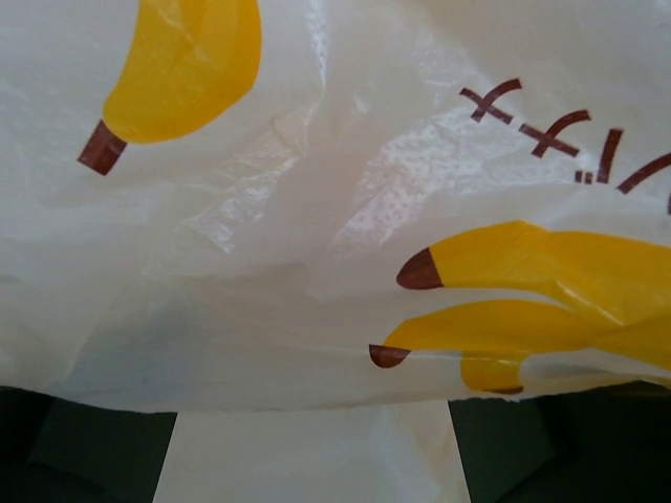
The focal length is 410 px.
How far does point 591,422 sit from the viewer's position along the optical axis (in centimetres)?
6.2

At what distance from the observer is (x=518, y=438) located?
0.277ft

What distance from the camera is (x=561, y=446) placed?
2.72 inches
